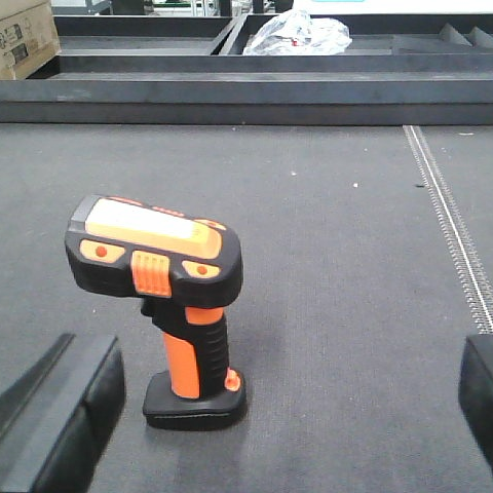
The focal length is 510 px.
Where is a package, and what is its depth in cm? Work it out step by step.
Location: (292, 33)
Endpoints: (258, 32), (348, 32)
Size in the image = 348 − 258 = 90 px
Actual size ≈ 27.0 cm
Depth = focal length × actual size ÷ size in the image = 510 × 27.0 ÷ 90 = 153.0 cm
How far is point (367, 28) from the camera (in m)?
1.680
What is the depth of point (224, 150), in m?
0.800
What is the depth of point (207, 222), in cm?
34.4
